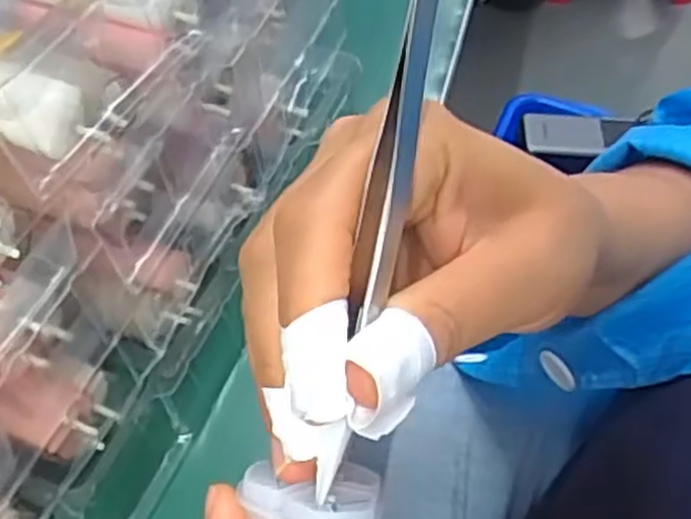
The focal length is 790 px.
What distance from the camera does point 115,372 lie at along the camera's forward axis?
25.9cm

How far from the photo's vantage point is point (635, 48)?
5.312ft

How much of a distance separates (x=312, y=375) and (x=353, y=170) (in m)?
0.05

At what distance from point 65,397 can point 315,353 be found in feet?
0.38

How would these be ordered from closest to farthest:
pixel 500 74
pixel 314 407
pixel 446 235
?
pixel 314 407
pixel 446 235
pixel 500 74

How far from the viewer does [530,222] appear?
0.640ft

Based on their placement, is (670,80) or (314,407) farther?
(670,80)

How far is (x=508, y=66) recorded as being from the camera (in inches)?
61.97

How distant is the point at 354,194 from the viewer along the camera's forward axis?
0.572ft

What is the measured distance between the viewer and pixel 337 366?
0.558 feet

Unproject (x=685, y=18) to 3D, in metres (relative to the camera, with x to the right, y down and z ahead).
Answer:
(0.686, -0.484, 1.613)

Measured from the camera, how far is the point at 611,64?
5.302 feet

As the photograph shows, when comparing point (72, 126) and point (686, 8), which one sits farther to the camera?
point (686, 8)

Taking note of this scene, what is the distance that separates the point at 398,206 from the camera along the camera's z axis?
0.18 m

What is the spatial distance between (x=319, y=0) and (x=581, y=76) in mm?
1410

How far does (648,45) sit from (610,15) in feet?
0.34

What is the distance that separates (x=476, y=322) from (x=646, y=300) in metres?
0.10

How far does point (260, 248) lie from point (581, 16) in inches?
61.36

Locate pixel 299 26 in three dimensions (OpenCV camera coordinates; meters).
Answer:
(-0.019, -0.095, 0.328)

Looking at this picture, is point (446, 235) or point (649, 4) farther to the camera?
point (649, 4)

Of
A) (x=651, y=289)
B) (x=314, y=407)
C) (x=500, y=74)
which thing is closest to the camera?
(x=314, y=407)

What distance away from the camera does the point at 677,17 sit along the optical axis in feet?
5.29

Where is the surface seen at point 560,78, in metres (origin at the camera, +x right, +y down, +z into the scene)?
(0.434, -0.364, 1.609)
